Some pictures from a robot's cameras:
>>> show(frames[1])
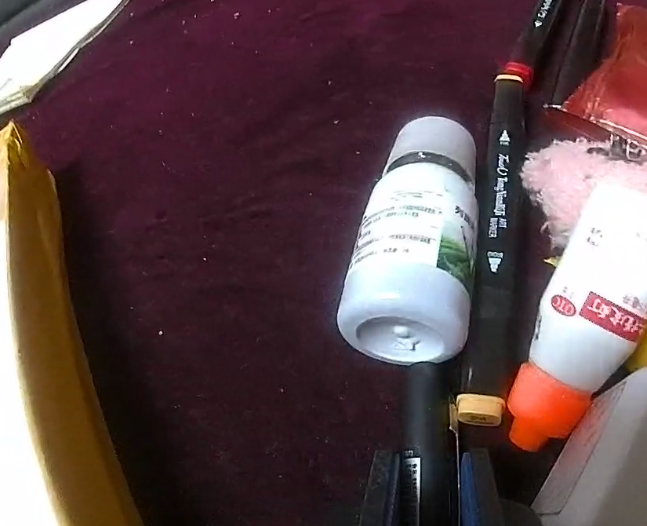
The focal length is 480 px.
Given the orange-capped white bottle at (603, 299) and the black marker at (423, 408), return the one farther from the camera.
The black marker
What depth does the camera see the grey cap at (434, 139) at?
Around 14.5 cm
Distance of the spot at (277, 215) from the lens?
Around 17.8 cm
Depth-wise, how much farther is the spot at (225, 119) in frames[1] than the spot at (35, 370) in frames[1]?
Around 10.1 cm
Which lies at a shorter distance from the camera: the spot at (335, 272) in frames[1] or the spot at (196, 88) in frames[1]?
The spot at (335, 272) in frames[1]
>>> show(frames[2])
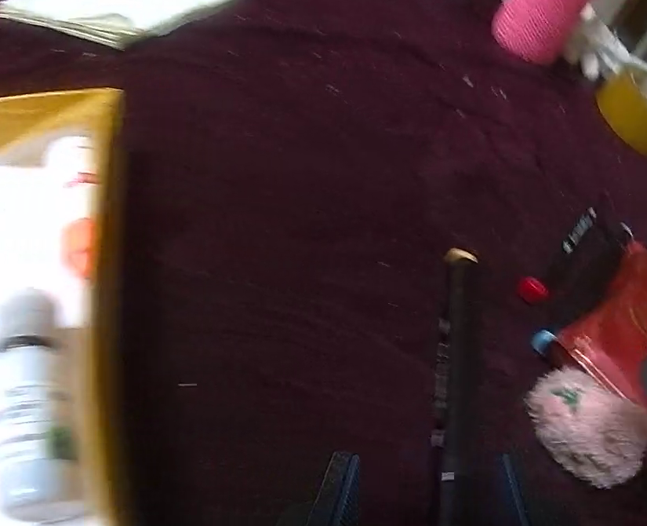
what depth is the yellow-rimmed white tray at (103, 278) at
Around 16.8 cm
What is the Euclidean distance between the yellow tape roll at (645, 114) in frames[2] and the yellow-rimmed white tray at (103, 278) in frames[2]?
Around 47.6 cm
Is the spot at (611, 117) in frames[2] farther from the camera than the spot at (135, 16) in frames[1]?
Yes
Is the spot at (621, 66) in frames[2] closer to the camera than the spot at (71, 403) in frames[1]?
No
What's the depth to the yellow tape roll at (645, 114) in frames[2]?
Around 38.5 cm
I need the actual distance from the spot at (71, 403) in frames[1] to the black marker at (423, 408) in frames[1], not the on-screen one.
Around 10.3 cm
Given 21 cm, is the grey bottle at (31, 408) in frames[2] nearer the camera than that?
Yes
